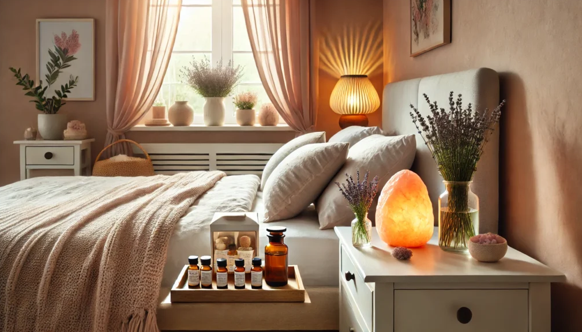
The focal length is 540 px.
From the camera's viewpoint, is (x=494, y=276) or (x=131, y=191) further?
(x=131, y=191)

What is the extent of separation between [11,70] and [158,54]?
1.27 meters

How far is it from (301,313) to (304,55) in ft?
9.56

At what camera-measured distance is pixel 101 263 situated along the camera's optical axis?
1815 mm

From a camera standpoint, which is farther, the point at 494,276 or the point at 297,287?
the point at 297,287

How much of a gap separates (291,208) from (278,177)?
149 millimetres

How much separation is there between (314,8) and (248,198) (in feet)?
7.92

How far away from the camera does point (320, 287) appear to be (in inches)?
79.7

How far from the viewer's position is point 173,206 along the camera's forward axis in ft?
7.31

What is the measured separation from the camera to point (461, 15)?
2383 mm

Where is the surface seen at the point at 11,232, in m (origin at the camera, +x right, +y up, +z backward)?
(-1.01, -0.24, -1.95)

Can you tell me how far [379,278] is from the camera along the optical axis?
1292 mm

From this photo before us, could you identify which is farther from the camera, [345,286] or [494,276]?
[345,286]

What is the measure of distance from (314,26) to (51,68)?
88.3 inches

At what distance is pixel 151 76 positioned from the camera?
14.6ft

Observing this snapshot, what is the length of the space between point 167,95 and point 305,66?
1.27 metres

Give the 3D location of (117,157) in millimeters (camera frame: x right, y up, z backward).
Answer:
(-1375, 71, -4295)

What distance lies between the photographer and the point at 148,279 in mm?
1830

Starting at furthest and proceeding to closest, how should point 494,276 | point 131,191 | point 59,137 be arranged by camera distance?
point 59,137, point 131,191, point 494,276

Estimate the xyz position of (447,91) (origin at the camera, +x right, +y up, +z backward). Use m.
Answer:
(0.60, 0.28, -2.05)

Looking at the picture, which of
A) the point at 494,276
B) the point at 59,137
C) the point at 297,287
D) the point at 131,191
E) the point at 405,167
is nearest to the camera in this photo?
the point at 494,276

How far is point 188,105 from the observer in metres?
4.56

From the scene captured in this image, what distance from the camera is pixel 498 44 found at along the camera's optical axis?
1892 millimetres
